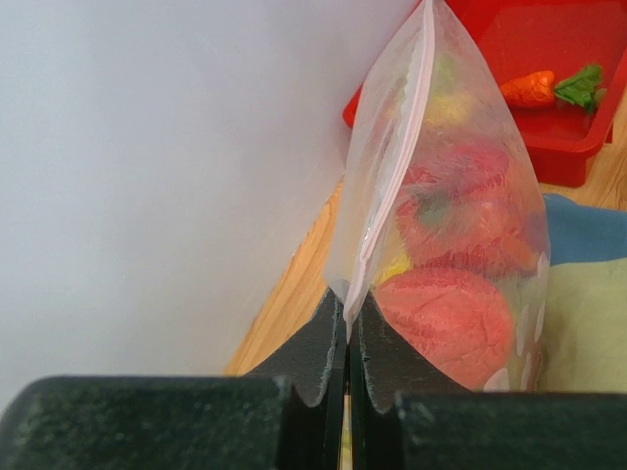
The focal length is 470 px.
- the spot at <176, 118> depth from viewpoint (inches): 17
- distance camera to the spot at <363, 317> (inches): 4
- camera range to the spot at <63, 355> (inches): 16
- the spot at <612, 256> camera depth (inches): 11
